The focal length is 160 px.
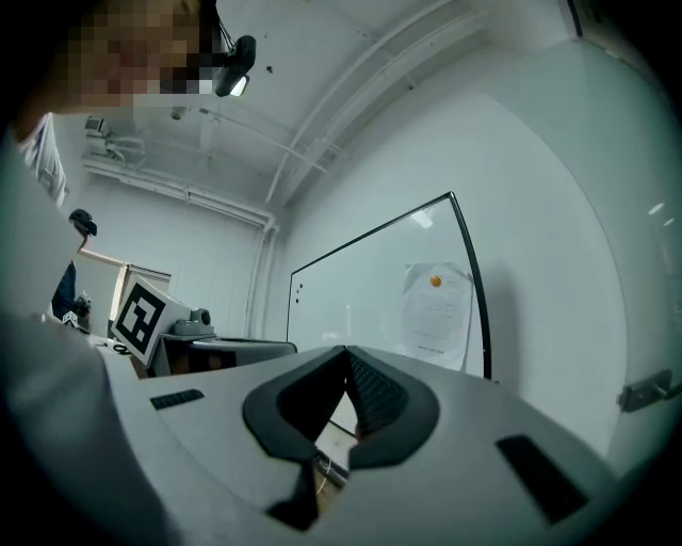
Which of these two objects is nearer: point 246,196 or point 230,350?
point 230,350

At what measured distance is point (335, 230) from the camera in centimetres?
150.5

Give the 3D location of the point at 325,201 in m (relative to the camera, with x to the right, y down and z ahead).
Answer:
(-0.207, -0.821, 1.818)

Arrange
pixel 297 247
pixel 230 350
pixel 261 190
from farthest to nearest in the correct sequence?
pixel 261 190, pixel 297 247, pixel 230 350

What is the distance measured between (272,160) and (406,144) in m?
2.068

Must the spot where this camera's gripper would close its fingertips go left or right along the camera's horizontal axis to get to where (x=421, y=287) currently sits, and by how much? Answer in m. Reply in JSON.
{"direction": "right", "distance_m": 0.252}

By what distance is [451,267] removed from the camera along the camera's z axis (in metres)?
0.412

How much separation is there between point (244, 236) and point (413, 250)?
96.98 inches

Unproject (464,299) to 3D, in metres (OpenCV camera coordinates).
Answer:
(0.324, 0.078, 0.368)

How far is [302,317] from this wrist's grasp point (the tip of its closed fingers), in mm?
966

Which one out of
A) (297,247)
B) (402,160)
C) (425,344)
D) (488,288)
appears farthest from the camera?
(297,247)

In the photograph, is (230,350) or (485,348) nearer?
(230,350)

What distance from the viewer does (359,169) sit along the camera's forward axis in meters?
1.432

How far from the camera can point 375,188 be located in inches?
47.05

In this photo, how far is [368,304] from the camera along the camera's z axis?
2.035 ft

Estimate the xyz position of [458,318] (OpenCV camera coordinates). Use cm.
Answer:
(30.9, 12.9, 36.7)

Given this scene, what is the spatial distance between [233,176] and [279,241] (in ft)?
4.351

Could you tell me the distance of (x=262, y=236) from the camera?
2325 mm

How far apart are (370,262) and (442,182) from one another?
2.153ft

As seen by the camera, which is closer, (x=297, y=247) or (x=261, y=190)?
(x=297, y=247)

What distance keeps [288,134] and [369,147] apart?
1.232m

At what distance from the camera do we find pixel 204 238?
5.983 feet

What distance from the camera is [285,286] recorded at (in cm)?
208.0

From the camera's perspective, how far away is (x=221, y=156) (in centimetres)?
187.5

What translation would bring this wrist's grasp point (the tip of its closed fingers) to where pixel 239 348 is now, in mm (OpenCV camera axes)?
(-89, 19, 18)

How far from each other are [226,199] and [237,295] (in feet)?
4.364

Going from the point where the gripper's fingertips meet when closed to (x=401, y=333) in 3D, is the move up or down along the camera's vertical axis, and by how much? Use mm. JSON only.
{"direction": "down", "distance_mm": 152}
